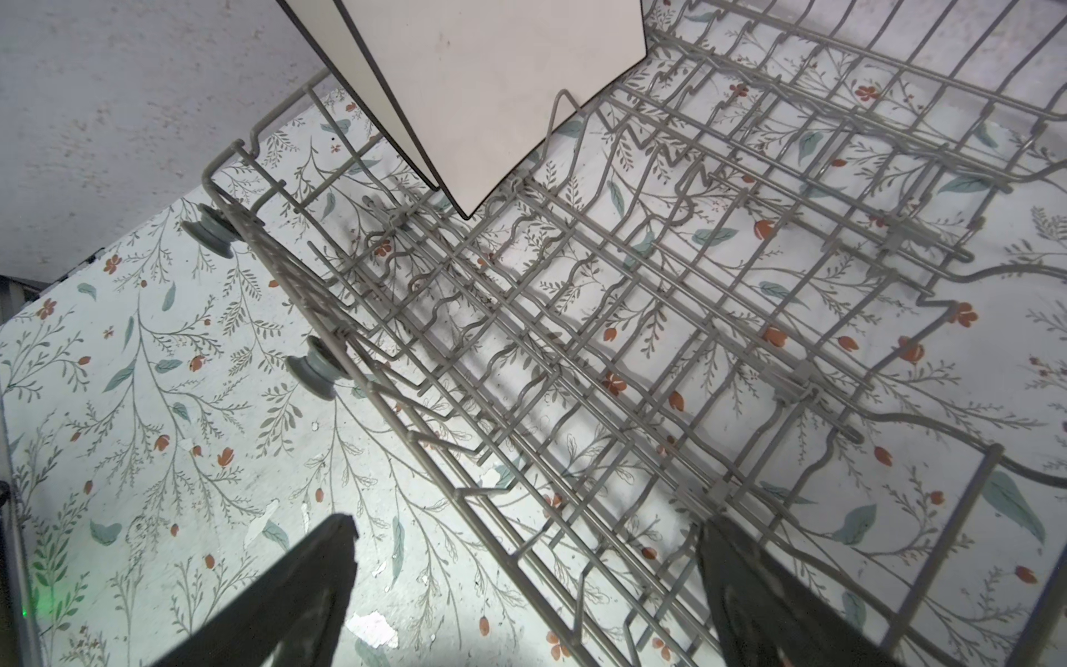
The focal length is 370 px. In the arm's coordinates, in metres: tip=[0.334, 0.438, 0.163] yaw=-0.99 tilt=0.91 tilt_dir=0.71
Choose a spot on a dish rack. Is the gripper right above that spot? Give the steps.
Dish rack: at (435, 299)
Going straight down, the gripper lands at: (560, 520)
Offset right in the image ≈ -0.089 m
Offset up in the image ≈ 0.140 m
Image right, in the arm's axes = (cos(yaw), sin(yaw)) = (cos(-0.99), sin(-0.99)) = (0.549, -0.836)
Image up, in the arm's axes = (-sin(yaw), cos(yaw)) = (0.836, 0.549)
Move = offset right × image right + offset up × image up = -0.089 × (0.549, -0.836) + 0.140 × (0.836, 0.549) = (0.068, 0.151) m
Target = tip + move = (0.334, 0.438) + (0.068, 0.151) = (0.402, 0.589) m
Distance to move = √(0.068² + 0.151²) = 0.166 m
Lined up (within 0.02 m)? 0.166 ≥ 0.02, so no
